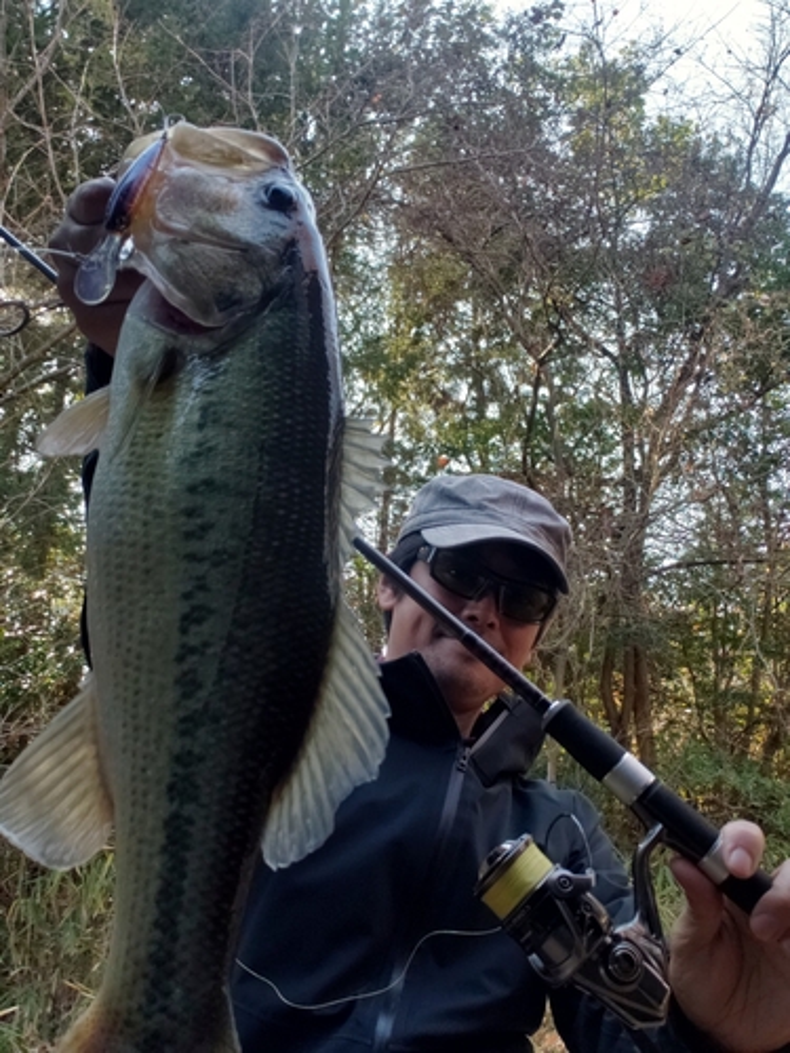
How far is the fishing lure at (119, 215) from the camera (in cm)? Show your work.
Edge pixels: (163, 129), (85, 304)
True size ≈ 7.2 cm
Apparent size = √((163 − 85)² + (304 − 129)²) = 192 px
Focal length ≈ 1010 px
Depth = focal length × true size / apparent size = 1010 × 7.2 / 192 = 37.9 cm
